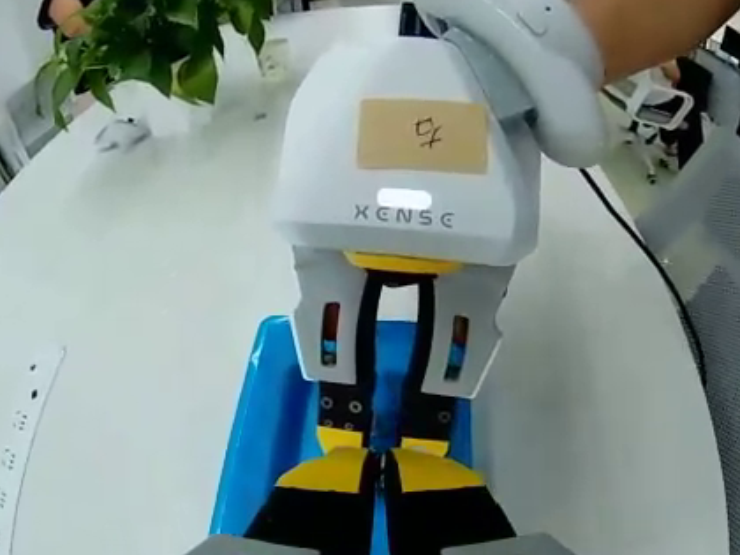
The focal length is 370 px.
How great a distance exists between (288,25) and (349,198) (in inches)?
54.28

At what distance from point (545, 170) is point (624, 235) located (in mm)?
126

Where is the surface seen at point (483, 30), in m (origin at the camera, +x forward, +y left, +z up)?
(0.063, -0.023, 0.052)

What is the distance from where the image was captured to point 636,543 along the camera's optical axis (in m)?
0.145

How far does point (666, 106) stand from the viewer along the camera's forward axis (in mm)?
1333

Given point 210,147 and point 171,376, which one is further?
point 210,147

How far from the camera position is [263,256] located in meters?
0.326

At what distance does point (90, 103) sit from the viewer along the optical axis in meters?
0.819

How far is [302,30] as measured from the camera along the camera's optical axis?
98.9 cm

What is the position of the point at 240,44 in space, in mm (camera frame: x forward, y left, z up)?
(934, 400, 714)

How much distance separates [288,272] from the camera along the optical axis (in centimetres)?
31.1

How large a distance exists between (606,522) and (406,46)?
0.865 feet

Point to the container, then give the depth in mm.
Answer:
[258, 420], 191 mm

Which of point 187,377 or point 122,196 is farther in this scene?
point 122,196

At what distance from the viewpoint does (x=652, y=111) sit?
139.6cm

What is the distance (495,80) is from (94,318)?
375 millimetres

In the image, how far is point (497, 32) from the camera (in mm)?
61
